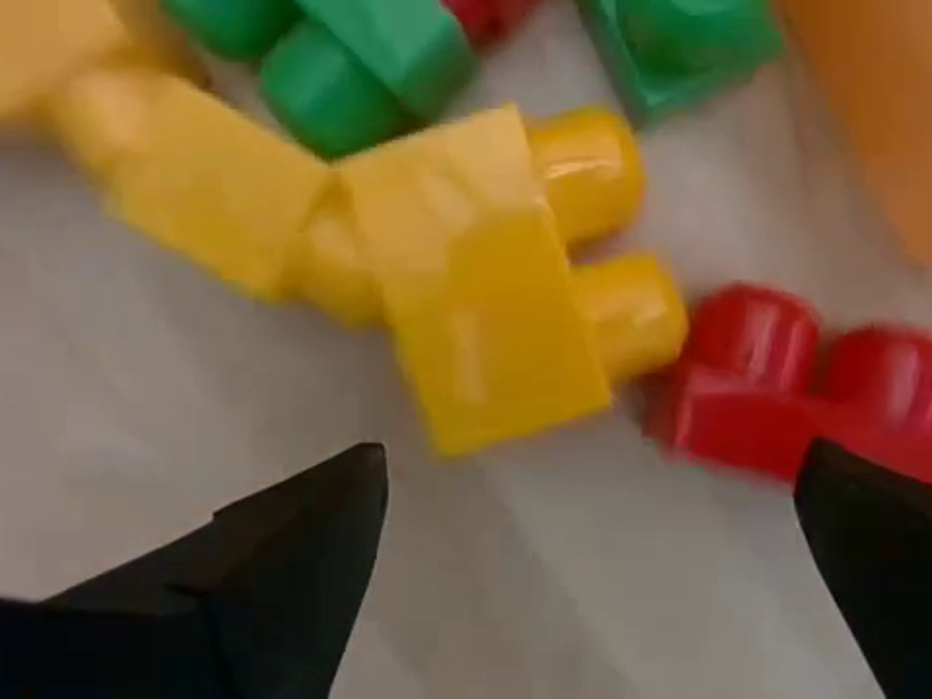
Relative to the gripper's fingertips, the yellow block near (474, 292) is positioned 0.9 inches left, 0.8 inches up and 1.4 inches forward.
Relative to the jaws, the side-to-side position of the red block near (814, 397) is 2.2 inches right.
Projected onto the approach axis, the distance from the fingertips to the red block near (814, 397) comes to 1.5 inches.
